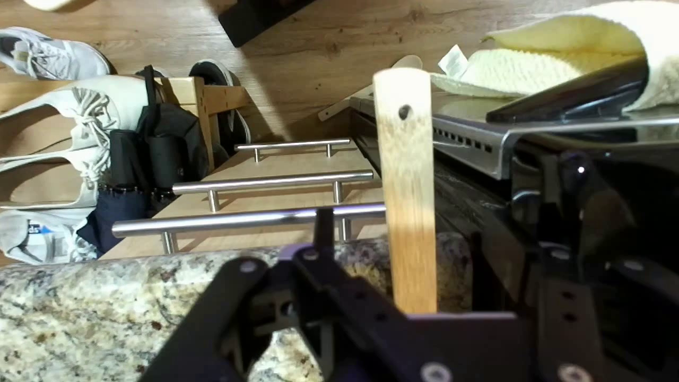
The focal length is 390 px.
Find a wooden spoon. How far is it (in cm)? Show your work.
Position in the image: (410, 201)
Edges: (383, 191), (434, 188)
Size in the image = sqrt((434 - 383)^2 + (191 - 188)^2) = 51 px
Actual size: about 2.4 cm
Distance from the camera = focal length * actual size / size in the image = 390 * 2.4 / 51 = 18.4 cm
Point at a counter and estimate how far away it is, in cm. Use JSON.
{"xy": [101, 310], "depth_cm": 19.5}
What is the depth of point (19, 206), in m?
0.52
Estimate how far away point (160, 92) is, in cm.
51.4
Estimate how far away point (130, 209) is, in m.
0.50
